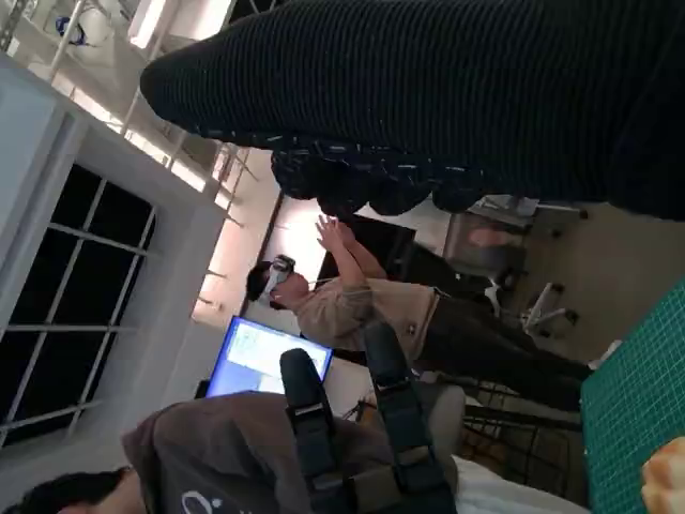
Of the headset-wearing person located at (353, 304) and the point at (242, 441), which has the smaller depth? The point at (242, 441).
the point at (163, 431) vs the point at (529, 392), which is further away The point at (529, 392).
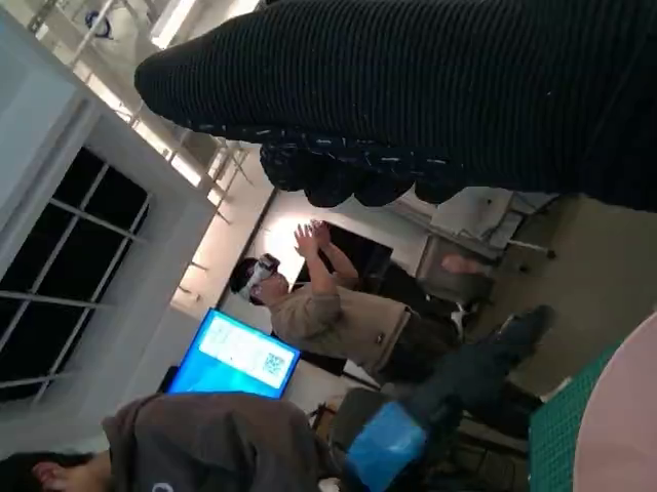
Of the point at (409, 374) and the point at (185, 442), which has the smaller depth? The point at (185, 442).
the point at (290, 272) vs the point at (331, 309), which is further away The point at (290, 272).
